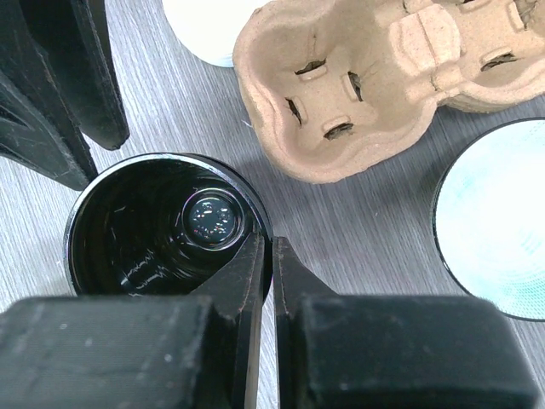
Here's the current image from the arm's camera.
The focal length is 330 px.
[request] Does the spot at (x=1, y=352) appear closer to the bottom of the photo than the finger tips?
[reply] Yes
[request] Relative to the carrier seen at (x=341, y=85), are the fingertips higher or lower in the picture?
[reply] Lower
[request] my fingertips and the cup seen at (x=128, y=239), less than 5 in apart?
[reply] Yes
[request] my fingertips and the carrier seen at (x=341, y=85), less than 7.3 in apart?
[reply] Yes
